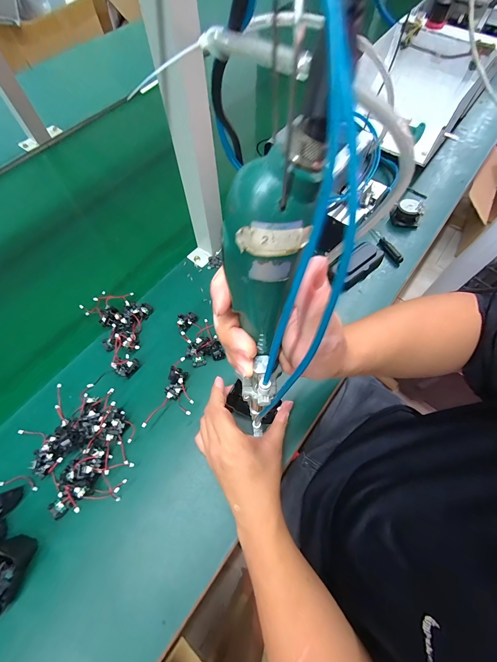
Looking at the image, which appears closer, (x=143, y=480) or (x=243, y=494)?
(x=243, y=494)

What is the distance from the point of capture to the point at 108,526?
0.355 meters

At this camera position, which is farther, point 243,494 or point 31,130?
point 31,130

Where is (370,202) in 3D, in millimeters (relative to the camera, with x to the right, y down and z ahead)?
(205, -216, 480)

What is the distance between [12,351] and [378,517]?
581 millimetres

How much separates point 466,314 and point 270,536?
12.52 inches

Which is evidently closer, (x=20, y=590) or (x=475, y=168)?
(x=20, y=590)

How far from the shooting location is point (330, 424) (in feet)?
1.757

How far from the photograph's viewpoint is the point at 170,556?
342 millimetres

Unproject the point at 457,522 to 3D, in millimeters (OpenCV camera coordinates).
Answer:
(195, 178, 264)

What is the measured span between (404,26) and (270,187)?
831 mm

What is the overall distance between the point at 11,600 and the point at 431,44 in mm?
1157

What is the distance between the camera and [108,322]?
452mm

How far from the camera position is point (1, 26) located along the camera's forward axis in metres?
0.959

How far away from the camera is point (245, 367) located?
0.718 feet

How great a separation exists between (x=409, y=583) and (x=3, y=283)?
2.277ft

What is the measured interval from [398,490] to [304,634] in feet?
0.569

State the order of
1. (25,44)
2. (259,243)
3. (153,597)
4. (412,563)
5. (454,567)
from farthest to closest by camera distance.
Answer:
(25,44), (153,597), (412,563), (454,567), (259,243)

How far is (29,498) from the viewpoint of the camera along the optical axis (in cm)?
36.5

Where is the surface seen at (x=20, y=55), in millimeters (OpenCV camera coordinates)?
(-827, -1000, 1032)

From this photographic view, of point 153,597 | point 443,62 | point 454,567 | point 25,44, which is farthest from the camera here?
point 25,44

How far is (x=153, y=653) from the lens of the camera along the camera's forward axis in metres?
0.303

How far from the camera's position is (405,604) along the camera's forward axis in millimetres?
267
